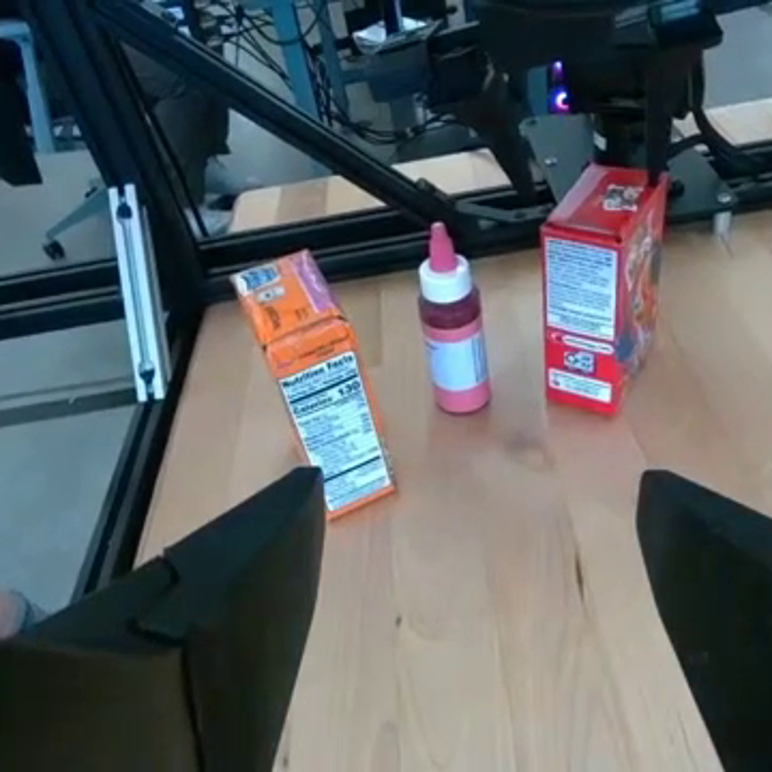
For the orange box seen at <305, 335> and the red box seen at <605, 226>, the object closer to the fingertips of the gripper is the orange box.
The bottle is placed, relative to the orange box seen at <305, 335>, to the right in this shot.
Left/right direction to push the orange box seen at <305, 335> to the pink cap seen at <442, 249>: right.
